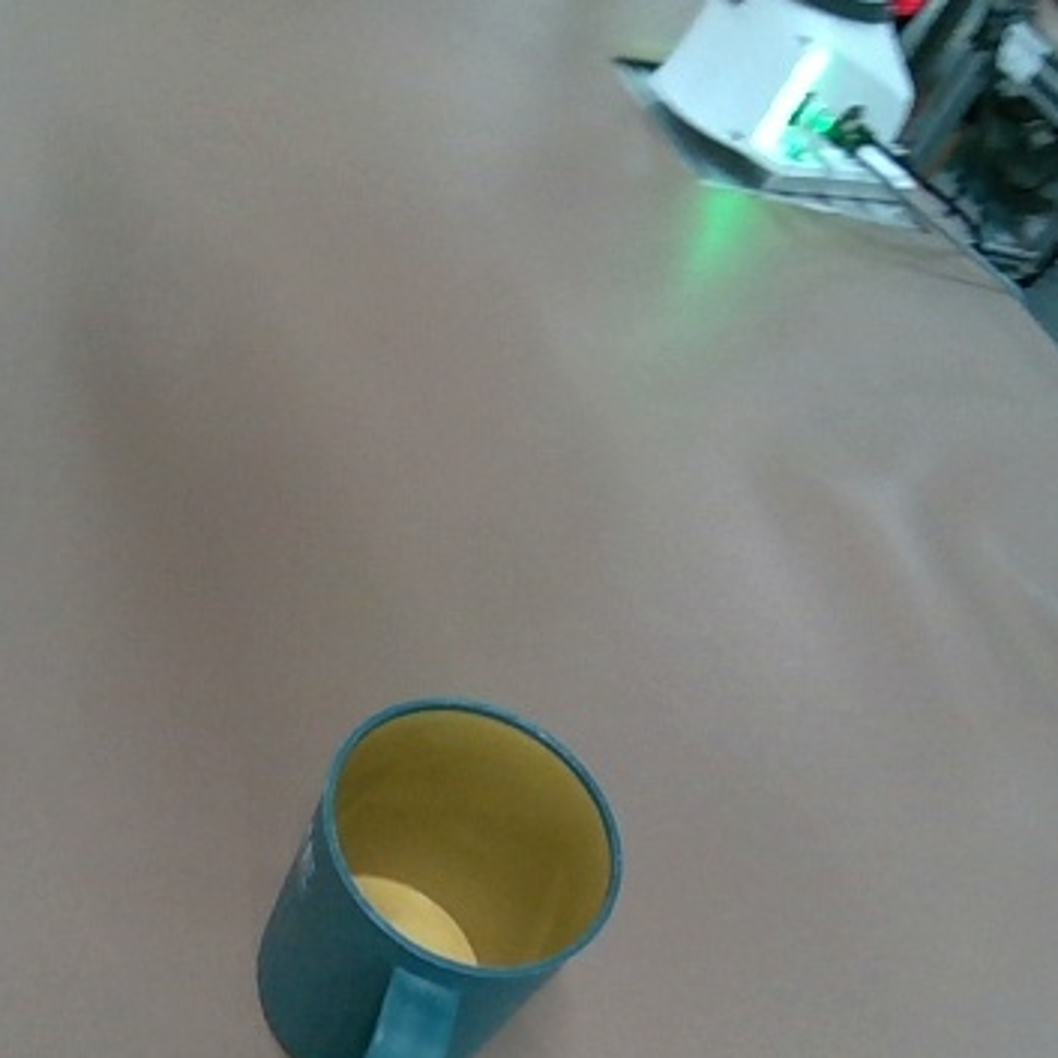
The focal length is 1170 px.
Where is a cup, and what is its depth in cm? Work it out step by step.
Location: (460, 867)
Endpoints: (276, 1036), (560, 748)
Size in the image = √((560 - 276)² + (1036 - 748)²) = 404 px
Real size ≈ 11.9 cm
Distance = focal length × real size / size in the image = 1170 × 11.9 / 404 = 34.5 cm
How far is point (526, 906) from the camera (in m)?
0.352
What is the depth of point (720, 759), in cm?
48.1
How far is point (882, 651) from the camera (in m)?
0.562
